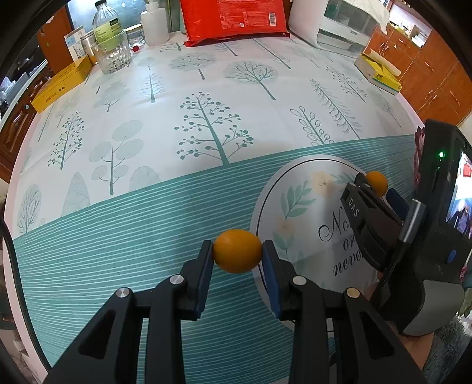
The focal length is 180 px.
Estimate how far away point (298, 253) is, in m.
0.153
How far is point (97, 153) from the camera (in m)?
0.175
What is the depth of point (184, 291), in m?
0.070
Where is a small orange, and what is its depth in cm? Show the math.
Pixel: (236, 248)
Edge pixels: (237, 229), (237, 273)
Span in pixels = 273 - 229 = 44 px
Actual span ≈ 2.9 cm
Distance from the camera = focal length · actual span / span in pixels = 180 · 2.9 / 44 = 11.9 cm
